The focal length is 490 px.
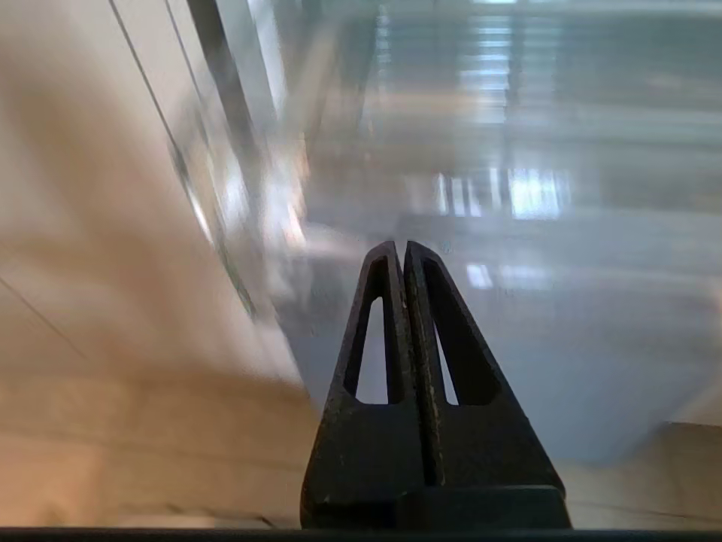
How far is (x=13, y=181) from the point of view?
0.633 meters

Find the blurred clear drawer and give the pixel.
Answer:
(517, 226)

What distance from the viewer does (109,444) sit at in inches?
44.89

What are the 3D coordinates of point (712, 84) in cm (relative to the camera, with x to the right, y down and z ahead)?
(31.9, -16.9, 44.5)

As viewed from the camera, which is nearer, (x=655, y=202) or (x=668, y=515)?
(x=655, y=202)

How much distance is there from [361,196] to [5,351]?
3.476ft

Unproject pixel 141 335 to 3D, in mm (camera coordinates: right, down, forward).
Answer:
(-433, 125, 967)

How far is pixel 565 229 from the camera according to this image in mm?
474

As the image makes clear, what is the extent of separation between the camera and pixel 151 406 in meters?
1.184

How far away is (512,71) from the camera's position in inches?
18.31

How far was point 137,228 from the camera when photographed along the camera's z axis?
0.687 meters

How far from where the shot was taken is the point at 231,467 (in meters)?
1.095

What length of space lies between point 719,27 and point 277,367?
2.831 ft

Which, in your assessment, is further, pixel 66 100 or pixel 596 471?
pixel 596 471

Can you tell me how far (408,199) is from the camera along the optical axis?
47.1cm

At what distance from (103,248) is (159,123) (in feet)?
0.965

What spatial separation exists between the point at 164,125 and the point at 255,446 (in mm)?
807

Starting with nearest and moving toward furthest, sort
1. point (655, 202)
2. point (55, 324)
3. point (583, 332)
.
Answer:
1. point (655, 202)
2. point (583, 332)
3. point (55, 324)
